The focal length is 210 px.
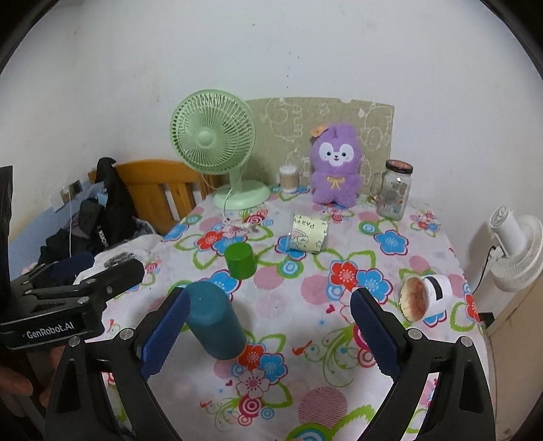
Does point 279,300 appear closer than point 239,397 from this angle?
No

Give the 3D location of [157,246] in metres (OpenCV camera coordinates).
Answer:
(-0.271, 0.035, 0.454)

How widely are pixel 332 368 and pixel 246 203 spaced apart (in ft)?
1.49

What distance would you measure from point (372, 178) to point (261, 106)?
39.5cm

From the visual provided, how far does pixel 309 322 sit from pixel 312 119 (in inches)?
20.21

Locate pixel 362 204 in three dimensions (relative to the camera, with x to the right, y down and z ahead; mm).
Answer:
(258, -77, 538)

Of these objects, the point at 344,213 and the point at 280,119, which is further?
the point at 280,119

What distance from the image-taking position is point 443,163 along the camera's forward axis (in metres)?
0.45

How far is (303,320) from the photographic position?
282 mm

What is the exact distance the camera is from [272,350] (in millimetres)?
248

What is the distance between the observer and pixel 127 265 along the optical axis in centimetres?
12.1

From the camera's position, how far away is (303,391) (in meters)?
0.20

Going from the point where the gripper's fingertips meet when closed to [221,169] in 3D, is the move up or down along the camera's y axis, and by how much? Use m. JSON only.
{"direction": "up", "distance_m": 0.191}

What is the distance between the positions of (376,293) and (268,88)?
22.82 inches

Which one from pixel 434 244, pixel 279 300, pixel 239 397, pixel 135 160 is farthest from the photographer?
pixel 135 160

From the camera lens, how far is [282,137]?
0.58 m

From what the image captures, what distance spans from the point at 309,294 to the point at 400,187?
33.0 centimetres

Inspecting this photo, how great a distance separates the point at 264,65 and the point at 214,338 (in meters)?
0.64

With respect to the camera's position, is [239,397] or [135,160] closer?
[239,397]

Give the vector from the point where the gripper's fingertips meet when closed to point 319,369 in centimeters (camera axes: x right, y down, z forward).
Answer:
(6.2, 13.7, 8.9)

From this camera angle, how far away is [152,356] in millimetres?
62

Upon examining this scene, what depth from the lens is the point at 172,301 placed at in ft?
0.30

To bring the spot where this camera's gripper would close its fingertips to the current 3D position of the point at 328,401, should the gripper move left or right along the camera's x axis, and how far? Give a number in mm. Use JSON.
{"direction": "right", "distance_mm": 68}

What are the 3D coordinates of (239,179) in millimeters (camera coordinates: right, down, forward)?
(-87, -151, 580)

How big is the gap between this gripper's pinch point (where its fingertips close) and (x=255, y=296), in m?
0.21

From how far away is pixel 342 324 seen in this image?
10.49 inches

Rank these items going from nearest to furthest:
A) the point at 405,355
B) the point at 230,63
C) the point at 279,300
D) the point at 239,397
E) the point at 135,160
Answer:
1. the point at 405,355
2. the point at 239,397
3. the point at 279,300
4. the point at 230,63
5. the point at 135,160
